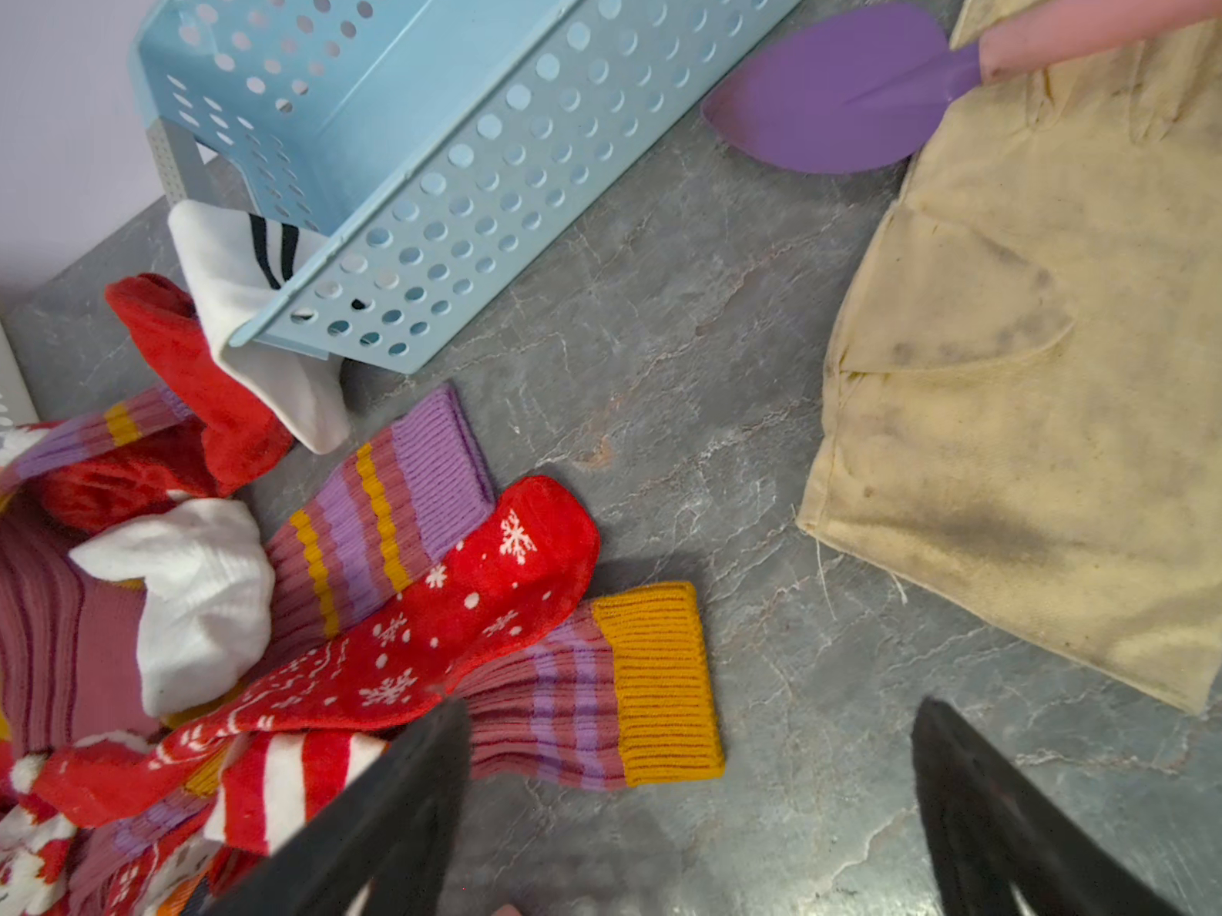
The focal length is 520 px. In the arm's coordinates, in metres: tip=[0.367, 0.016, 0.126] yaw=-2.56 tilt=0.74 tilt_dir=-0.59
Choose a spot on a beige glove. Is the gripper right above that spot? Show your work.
Beige glove: at (1069, 343)
Going straight down, the gripper lands at: (785, 645)
Offset right in the image: about 0.100 m
Offset up in the image: about 0.097 m
Image right, in the arm's axes = (cos(yaw), sin(yaw)) = (cos(-2.56), sin(-2.56)) = (-0.836, -0.549)
Image up, in the arm's axes = (-sin(yaw), cos(yaw)) = (0.549, -0.836)
Move = offset right * image right + offset up * image up = 0.100 * (-0.836, -0.549) + 0.097 * (0.549, -0.836) = (-0.030, -0.136) m
New position = tip + move = (0.367, 0.016) + (-0.030, -0.136) = (0.337, -0.120) m
Distance to move = sqrt((-0.030)^2 + (-0.136)^2) = 0.139 m
Lined up (within 0.02 m)? 0.139 >= 0.02, so no
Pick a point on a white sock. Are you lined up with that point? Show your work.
White sock: at (191, 551)
Going straight down, the gripper lands at: (785, 645)
Offset right in the image: about -0.302 m
Offset up in the image: about 0.030 m
Image right, in the arm's axes = (cos(yaw), sin(yaw)) = (cos(-2.56), sin(-2.56)) = (-0.836, -0.549)
Image up, in the arm's axes = (-sin(yaw), cos(yaw)) = (0.549, -0.836)
Move = offset right * image right + offset up * image up = -0.302 * (-0.836, -0.549) + 0.030 * (0.549, -0.836) = (0.269, 0.141) m
New position = tip + move = (0.367, 0.016) + (0.269, 0.141) = (0.636, 0.157) m
Distance to move = sqrt(0.269^2 + 0.141^2) = 0.304 m
Lined up (within 0.02 m)? 0.304 >= 0.02, so no
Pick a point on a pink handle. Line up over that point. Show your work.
Pink handle: at (1079, 25)
Going straight down, the gripper lands at: (785, 645)
Offset right in the image: about 0.110 m
Offset up in the image: about 0.197 m
Image right, in the arm's axes = (cos(yaw), sin(yaw)) = (cos(-2.56), sin(-2.56)) = (-0.836, -0.549)
Image up, in the arm's axes = (-sin(yaw), cos(yaw)) = (0.549, -0.836)
Move = offset right * image right + offset up * image up = 0.110 * (-0.836, -0.549) + 0.197 * (0.549, -0.836) = (0.016, -0.225) m
New position = tip + move = (0.367, 0.016) + (0.016, -0.225) = (0.383, -0.209) m
Distance to move = sqrt(0.016^2 + (-0.225)^2) = 0.226 m
Lined up to begin with (within 0.02 m)? 0.226 >= 0.02, so no
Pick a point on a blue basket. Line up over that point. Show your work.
Blue basket: at (324, 109)
Going straight down, the gripper lands at: (785, 645)
Offset right in the image: about -0.269 m
Offset up in the image: about 0.280 m
Image right, in the arm's axes = (cos(yaw), sin(yaw)) = (cos(-2.56), sin(-2.56)) = (-0.836, -0.549)
Image up, in the arm's axes = (-sin(yaw), cos(yaw)) = (0.549, -0.836)
Move = offset right * image right + offset up * image up = -0.269 * (-0.836, -0.549) + 0.280 * (0.549, -0.836) = (0.379, -0.086) m
New position = tip + move = (0.367, 0.016) + (0.379, -0.086) = (0.746, -0.070) m
Distance to move = sqrt(0.379^2 + (-0.086)^2) = 0.389 m
Lined up to begin with (within 0.02 m)? 0.389 >= 0.02, so no
